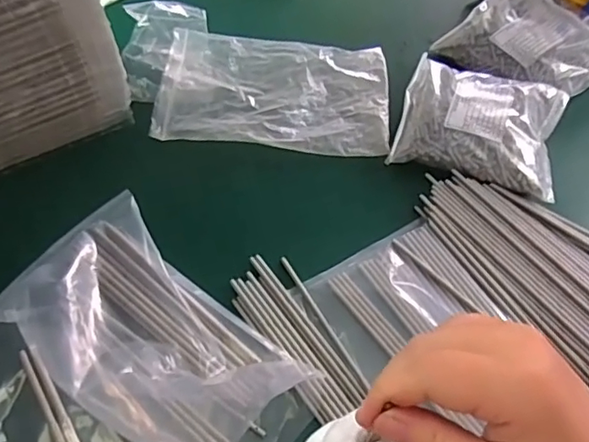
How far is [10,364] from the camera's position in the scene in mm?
534

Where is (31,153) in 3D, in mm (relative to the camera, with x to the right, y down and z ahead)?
(-299, -77, 642)

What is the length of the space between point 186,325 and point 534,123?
48.3 cm

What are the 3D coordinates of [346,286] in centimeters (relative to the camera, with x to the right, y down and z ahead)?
(5.4, 6.9, 59.2)

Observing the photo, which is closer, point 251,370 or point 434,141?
point 251,370

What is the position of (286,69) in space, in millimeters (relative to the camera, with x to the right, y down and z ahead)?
(-11, -200, 745)

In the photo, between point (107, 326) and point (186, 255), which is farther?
point (186, 255)

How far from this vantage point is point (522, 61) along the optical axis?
73.2cm

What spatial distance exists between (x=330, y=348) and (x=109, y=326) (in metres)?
0.214

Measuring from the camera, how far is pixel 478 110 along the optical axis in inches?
26.54

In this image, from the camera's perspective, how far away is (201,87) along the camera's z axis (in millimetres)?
709

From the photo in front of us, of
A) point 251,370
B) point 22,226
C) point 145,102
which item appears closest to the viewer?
point 251,370

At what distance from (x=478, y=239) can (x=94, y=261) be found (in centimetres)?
40.5

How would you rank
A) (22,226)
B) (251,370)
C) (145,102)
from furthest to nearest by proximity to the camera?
1. (145,102)
2. (22,226)
3. (251,370)

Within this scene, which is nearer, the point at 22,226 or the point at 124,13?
the point at 22,226

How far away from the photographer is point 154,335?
21.46 inches

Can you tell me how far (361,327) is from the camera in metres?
0.568

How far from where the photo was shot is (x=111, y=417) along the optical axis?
49.6cm

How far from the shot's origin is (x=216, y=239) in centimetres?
65.3

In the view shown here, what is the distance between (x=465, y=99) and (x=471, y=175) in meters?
0.097

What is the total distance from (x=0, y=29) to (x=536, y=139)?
1.918ft

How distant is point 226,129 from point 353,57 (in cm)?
20.4

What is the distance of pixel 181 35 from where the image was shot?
2.478 ft
